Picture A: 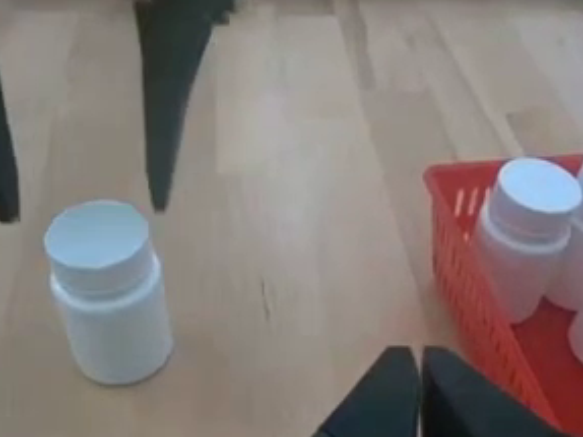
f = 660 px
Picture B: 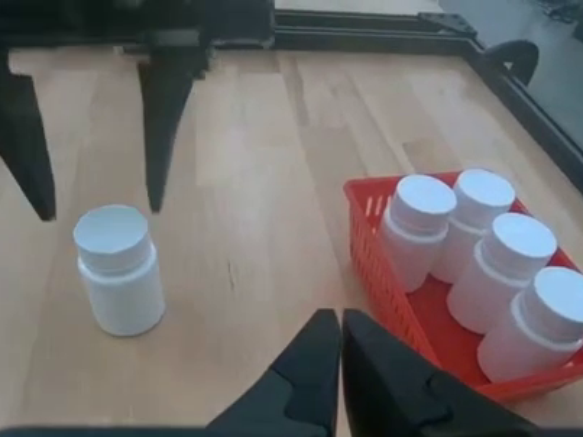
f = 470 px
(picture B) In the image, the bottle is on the left.
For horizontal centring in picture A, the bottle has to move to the right.
